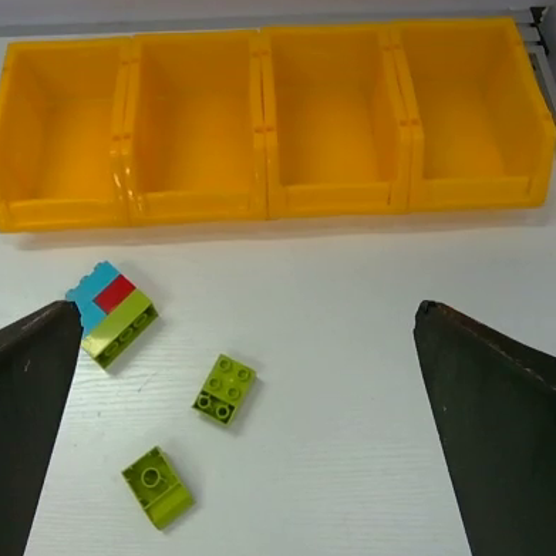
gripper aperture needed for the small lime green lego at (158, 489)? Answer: The width across the small lime green lego at (158, 489) works out to 32 millimeters.
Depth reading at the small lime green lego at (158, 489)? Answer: The distance from the camera to the small lime green lego at (158, 489) is 400 millimeters.
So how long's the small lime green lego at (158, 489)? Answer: The estimate for the length of the small lime green lego at (158, 489) is 47 millimeters.
